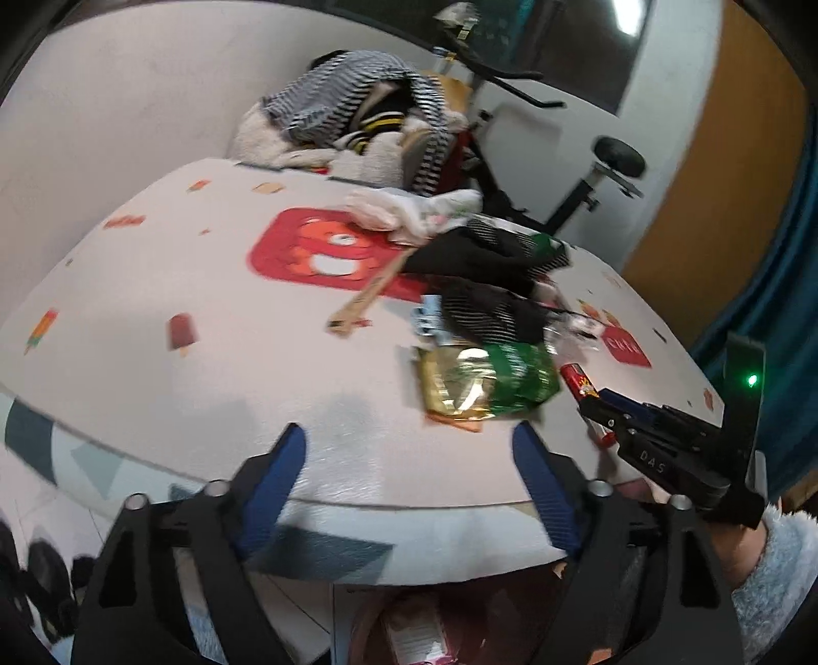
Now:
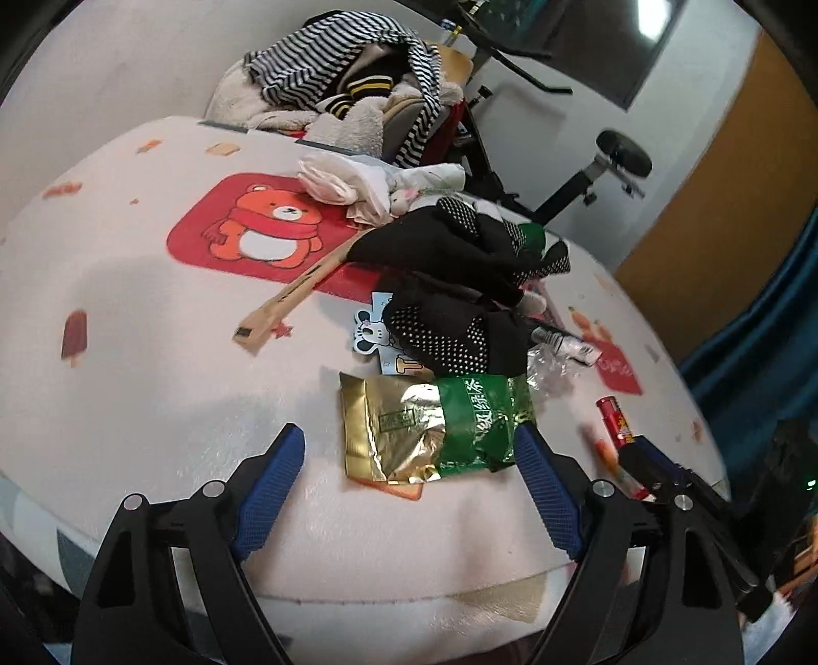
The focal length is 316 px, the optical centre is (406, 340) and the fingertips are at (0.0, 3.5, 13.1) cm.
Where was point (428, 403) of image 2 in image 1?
[479, 360]
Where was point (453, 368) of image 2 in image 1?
[490, 339]
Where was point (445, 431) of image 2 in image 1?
[495, 378]
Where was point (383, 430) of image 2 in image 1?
[448, 381]
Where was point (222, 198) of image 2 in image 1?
[284, 228]
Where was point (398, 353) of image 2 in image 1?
[448, 333]
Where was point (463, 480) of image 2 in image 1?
[510, 418]
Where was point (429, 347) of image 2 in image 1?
[470, 325]
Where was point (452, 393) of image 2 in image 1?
[492, 355]
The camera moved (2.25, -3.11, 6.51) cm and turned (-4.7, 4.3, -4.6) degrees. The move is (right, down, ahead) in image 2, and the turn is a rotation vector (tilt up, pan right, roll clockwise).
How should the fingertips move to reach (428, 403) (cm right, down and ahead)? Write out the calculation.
Match in image 1: (479, 360)
Lens distortion: small
Without the rotation = (479, 360) rotated by (4.7, -4.3, 4.6) degrees = (453, 339)
Parallax in y = 339 - 403 = -64 px
Pixels from centre = 339 - 340 = -1 px
Depth = (focal length · move down - pixels from centre · move ahead) / parallax = (316 · (-3.11) - (-1) · 6.51) / (-64) = (-982.76 - (-6.51)) / (-64) = -976.25 / (-64) = 15.3 cm
Right of the camera = (x - centre x) · depth / focal length = (428 - 406) · 15.3 / 316 = 1.1 cm
Down from the camera = (y - centre y) · depth / focal length = (403 - 340) · 15.3 / 316 = 3.1 cm
From the fingertips = (right, down, depth) - fingertips = (1.1, 3.1, 15.3) - (0.0, 3.5, 13.1) = (1.1, -0.4, 2.2) cm
Would closing now pinch that exact spot? no
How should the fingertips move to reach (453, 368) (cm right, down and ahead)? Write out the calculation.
Match in image 1: (490, 339)
Lens distortion: small
Without the rotation = (490, 339) rotated by (4.7, -4.3, 4.6) degrees = (466, 319)
Parallax in y = 319 - 368 = -49 px
Pixels from centre = 319 - 340 = -21 px
Depth = (focal length · move down - pixels from centre · move ahead) / parallax = (316 · (-3.11) - (-21) · 6.51) / (-49) = (-982.76 - (-136.71)) / (-49) = -846.05 / (-49) = 17.3 cm
Right of the camera = (x - centre x) · depth / focal length = (453 - 406) · 17.3 / 316 = 2.6 cm
Down from the camera = (y - centre y) · depth / focal length = (368 - 340) · 17.3 / 316 = 1.5 cm
From the fingertips = (right, down, depth) - fingertips = (2.6, 1.5, 17.3) - (0.0, 3.5, 13.1) = (2.6, -2.0, 4.2) cm
Would closing now pinch that exact spot? no
